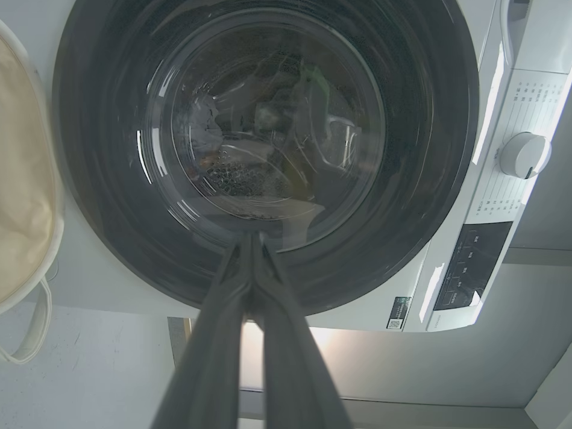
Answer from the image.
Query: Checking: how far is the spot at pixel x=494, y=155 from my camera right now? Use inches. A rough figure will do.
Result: 13
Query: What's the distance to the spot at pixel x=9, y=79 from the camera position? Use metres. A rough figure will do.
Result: 0.25
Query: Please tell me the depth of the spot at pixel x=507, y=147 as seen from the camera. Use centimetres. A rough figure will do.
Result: 32
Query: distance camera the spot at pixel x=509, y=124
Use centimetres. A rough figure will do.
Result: 30
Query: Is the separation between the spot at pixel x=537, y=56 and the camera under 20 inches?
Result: yes
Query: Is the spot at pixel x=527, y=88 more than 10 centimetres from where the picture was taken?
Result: yes
